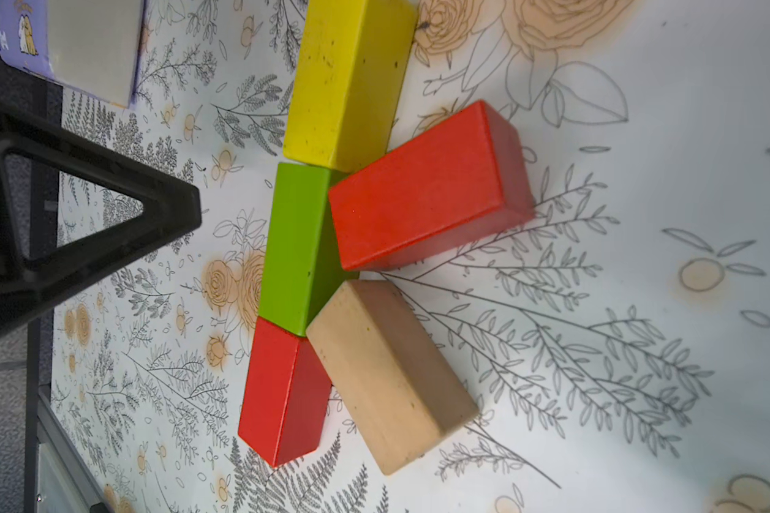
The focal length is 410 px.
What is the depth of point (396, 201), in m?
0.133
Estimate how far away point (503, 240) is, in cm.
14.0
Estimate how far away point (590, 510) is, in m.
0.127
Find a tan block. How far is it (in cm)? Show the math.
Location: (407, 401)
Opposite edges: (332, 296), (434, 446)
Apparent span = √((434 - 332)² + (446 - 296)²) = 181 px
Physical span ≈ 6.0 cm
Depth = focal length × physical span / apparent span = 410 × 6.0 / 181 = 13.6 cm
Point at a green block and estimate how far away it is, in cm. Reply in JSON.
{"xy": [305, 276], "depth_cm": 16.1}
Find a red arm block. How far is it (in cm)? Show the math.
Location: (289, 385)
Opposite edges: (273, 466), (297, 336)
Apparent span = √((297 - 273)² + (466 - 336)²) = 132 px
Physical span ≈ 5.7 cm
Depth = focal length × physical span / apparent span = 410 × 5.7 / 132 = 17.7 cm
